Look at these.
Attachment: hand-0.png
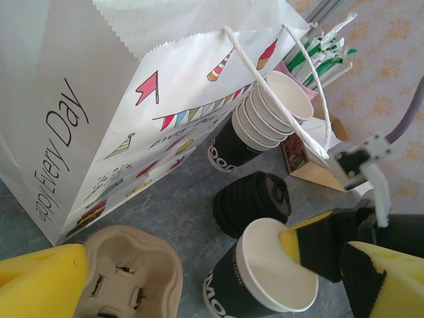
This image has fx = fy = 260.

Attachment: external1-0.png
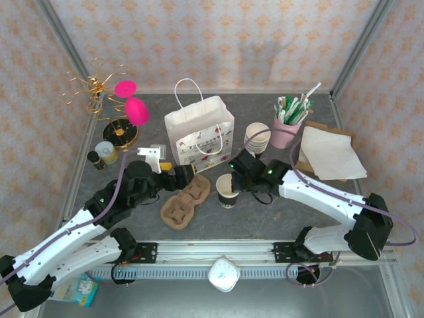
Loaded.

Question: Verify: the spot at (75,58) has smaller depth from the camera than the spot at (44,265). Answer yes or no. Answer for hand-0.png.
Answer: No

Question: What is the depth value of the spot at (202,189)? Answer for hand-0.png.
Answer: 43 cm

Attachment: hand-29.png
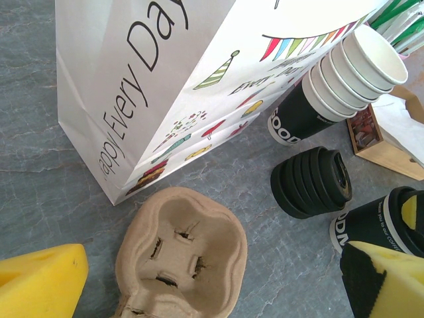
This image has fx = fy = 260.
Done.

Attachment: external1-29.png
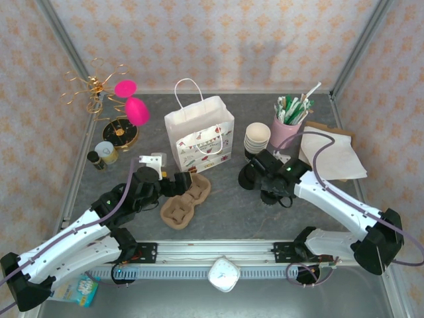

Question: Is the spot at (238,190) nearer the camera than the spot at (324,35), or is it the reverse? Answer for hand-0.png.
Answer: The spot at (238,190)

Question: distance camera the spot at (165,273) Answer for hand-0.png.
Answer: 27 cm

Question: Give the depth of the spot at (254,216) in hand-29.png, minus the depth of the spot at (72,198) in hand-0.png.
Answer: 16 cm

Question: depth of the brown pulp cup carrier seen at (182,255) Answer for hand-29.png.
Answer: 26 cm

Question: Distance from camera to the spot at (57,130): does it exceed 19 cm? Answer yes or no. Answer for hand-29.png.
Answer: Yes

